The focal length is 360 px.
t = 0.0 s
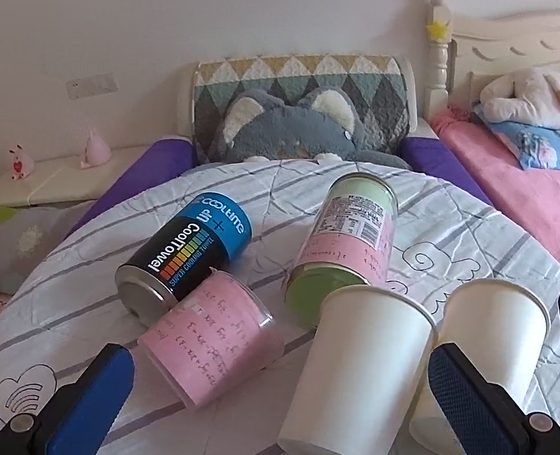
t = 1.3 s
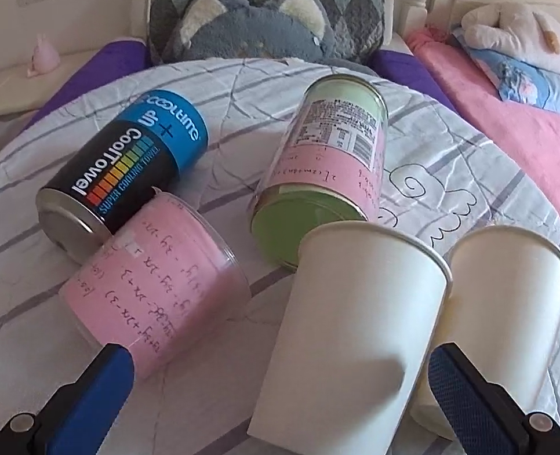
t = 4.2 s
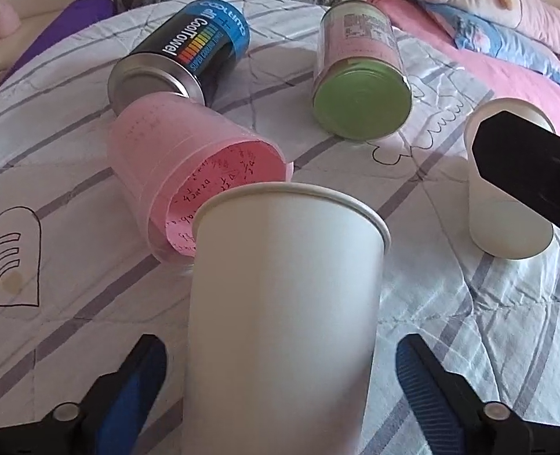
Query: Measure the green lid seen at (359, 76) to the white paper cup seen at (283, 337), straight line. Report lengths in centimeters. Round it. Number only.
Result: 17
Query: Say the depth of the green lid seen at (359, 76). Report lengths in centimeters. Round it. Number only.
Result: 20
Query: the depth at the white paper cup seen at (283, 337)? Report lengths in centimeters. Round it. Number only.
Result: 9
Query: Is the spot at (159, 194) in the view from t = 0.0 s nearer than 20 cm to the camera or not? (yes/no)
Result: No.
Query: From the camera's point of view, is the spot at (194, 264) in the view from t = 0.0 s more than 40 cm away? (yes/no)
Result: No.
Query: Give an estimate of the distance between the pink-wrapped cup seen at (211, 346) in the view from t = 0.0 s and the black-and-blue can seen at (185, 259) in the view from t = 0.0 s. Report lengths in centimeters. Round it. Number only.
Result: 8
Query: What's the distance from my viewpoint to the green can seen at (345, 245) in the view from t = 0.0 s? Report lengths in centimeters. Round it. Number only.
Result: 23
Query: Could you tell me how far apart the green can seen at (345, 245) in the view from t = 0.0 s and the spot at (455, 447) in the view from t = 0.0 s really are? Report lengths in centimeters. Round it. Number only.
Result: 14
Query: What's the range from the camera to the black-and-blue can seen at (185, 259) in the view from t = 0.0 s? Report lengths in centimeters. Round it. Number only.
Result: 24
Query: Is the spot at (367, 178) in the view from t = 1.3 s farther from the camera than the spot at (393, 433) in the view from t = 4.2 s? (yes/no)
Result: Yes.
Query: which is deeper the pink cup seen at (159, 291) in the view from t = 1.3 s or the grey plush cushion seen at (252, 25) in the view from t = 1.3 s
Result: grey plush cushion
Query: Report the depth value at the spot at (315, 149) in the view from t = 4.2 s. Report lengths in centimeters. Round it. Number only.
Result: 23
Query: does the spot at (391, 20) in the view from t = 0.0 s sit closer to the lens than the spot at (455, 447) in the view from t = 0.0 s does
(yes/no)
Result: No.
